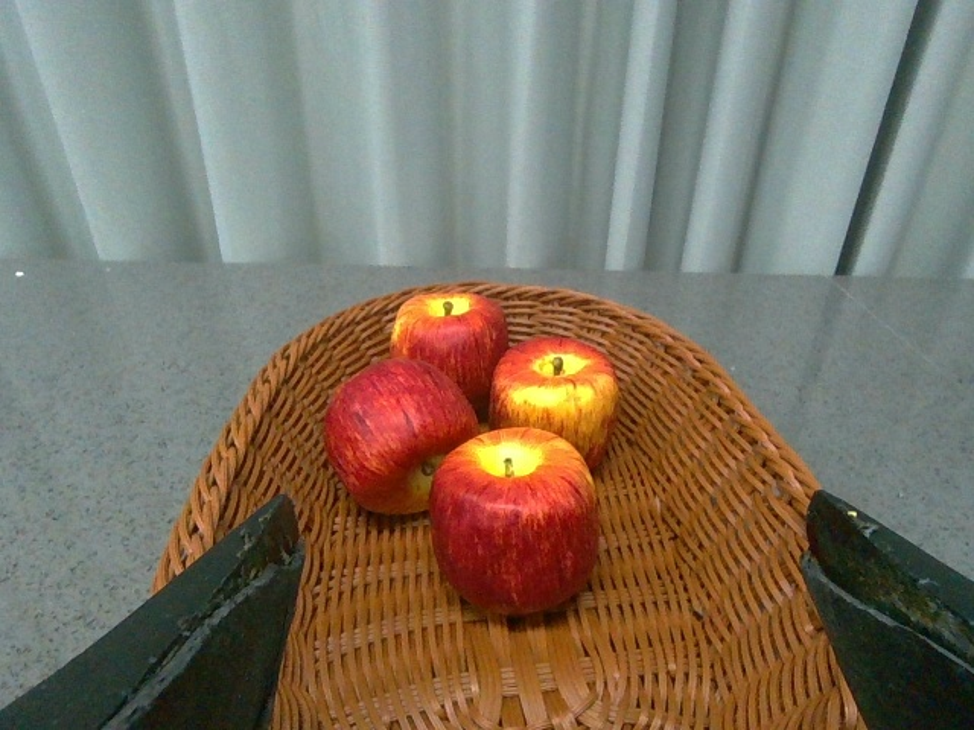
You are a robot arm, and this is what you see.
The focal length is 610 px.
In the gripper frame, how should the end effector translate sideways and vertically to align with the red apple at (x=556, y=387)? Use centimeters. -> 2.4 cm to the right / 7.9 cm down
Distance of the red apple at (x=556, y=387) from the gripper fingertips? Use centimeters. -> ~18.7 cm
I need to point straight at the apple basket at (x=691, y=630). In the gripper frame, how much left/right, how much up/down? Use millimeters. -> 73 mm to the right / 140 mm down
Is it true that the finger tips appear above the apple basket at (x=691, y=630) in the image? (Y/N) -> Y
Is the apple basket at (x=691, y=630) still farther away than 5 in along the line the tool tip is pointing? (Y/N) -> N
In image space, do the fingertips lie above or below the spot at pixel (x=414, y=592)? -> above
